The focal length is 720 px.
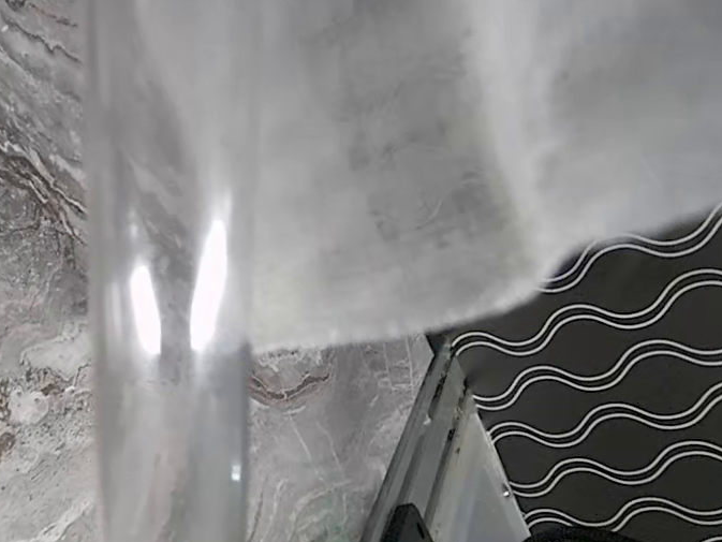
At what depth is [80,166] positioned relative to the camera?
0.947 ft

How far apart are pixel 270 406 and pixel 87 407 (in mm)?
129

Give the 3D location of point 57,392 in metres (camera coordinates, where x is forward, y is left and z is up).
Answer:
(0.238, 0.108, -0.040)

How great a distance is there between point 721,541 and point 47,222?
0.590 metres

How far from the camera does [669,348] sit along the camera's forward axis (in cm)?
60.4

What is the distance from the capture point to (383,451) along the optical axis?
0.471m

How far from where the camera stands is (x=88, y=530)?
0.760ft

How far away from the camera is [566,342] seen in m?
0.623

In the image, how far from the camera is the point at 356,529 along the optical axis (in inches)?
16.05

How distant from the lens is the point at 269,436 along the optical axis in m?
0.355

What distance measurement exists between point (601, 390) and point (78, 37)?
478 mm

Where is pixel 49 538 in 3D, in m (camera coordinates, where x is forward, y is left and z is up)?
(0.216, 0.103, -0.083)

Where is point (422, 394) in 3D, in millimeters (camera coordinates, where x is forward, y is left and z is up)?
(555, -40, -87)

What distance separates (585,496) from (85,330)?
0.517 m

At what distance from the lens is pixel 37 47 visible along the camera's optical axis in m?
0.287

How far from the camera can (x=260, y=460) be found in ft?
1.115
